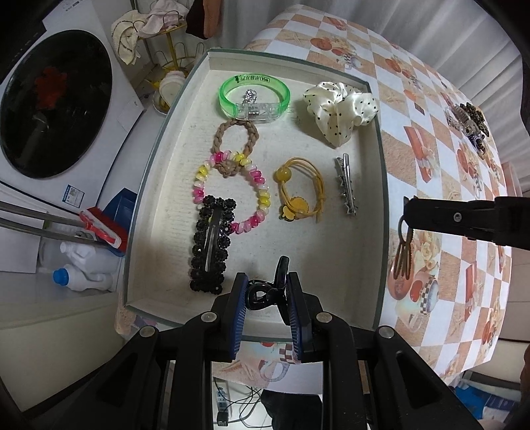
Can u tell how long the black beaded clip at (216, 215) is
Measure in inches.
About 3.1in.
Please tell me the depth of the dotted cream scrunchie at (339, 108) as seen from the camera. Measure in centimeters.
About 16.1cm.
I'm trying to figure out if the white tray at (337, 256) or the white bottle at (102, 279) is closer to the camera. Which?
The white tray.
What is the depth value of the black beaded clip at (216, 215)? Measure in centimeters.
About 16.3cm.
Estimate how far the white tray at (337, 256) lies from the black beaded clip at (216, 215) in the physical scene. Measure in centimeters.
About 11.6cm.
